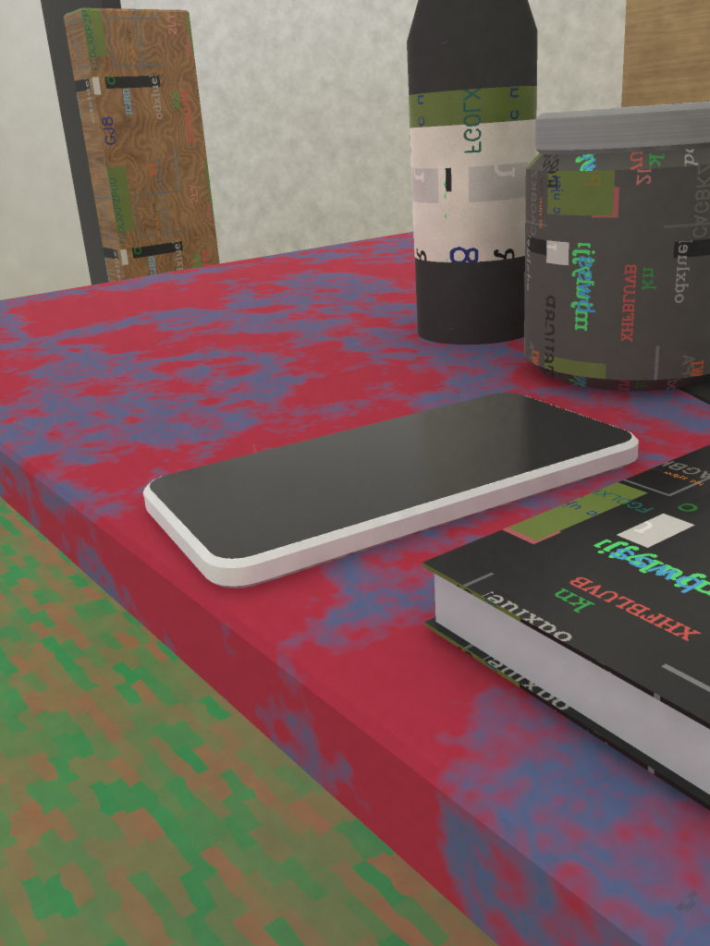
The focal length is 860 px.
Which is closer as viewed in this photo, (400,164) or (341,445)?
(341,445)

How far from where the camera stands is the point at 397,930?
2.971ft

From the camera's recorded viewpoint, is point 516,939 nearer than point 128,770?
Yes

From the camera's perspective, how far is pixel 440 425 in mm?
290

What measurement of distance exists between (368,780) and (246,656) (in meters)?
0.044

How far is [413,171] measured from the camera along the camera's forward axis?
0.414 meters

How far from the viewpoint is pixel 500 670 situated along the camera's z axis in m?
0.170

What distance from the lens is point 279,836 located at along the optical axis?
1.037 metres

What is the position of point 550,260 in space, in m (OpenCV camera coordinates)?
(0.075, -0.082, 0.331)

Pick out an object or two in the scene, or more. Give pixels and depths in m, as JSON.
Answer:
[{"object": "jar", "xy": [619, 247], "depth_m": 0.310}]

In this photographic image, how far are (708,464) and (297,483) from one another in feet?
0.368

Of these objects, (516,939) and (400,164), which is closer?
(516,939)

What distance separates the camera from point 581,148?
0.309 m

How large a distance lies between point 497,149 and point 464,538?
23.2 cm

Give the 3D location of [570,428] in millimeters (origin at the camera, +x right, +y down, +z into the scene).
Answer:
(70, -15, 279)

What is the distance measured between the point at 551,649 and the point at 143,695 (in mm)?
1252

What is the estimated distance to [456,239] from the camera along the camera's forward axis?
40.5 centimetres

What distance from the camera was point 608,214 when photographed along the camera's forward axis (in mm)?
308
